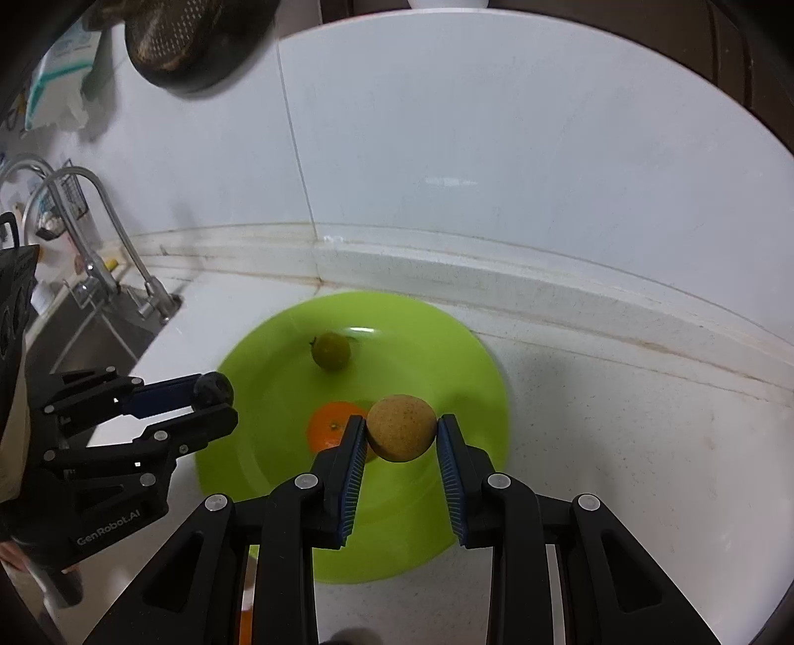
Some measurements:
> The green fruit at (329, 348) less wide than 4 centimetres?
yes
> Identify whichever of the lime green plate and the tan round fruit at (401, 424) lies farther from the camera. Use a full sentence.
When the lime green plate and the tan round fruit at (401, 424) are compared by camera distance, the farther is the lime green plate.
